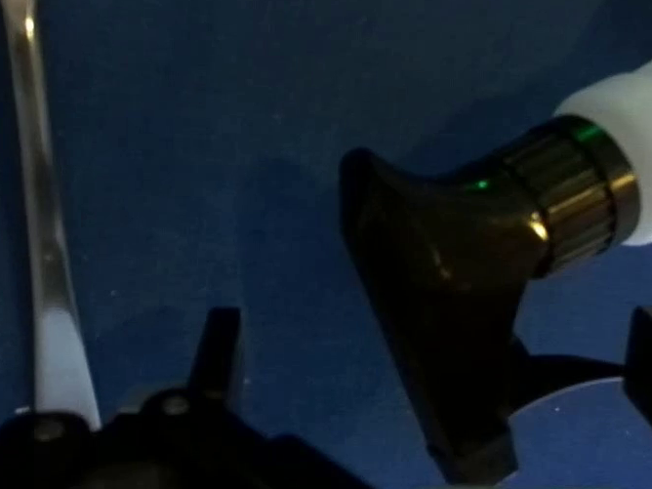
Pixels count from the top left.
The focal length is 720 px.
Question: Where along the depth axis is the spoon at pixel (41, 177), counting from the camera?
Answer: 145 mm.

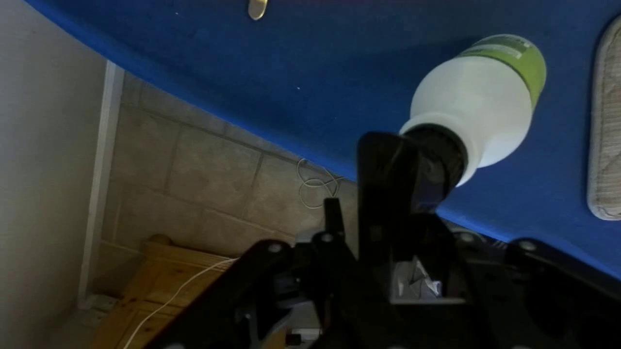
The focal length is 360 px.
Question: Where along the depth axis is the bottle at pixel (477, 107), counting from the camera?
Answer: 210 mm.

